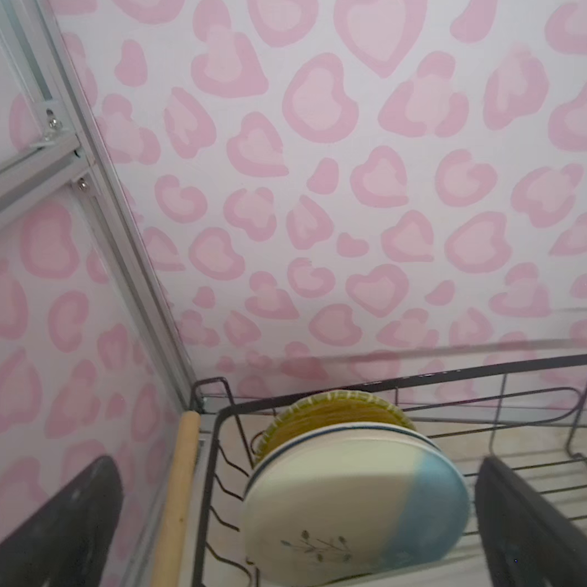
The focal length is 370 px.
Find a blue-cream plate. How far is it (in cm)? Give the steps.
Location: (349, 508)
Endpoints: (241, 521), (462, 477)
Apparent span = √((462 - 241)² + (521 - 477)²) = 225 px
Real span ≈ 19.3 cm
Distance from the camera = focal length × real span / apparent span = 370 × 19.3 / 225 = 31.7 cm
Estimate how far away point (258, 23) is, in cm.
31.8
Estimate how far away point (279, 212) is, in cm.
41.2
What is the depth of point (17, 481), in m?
0.327
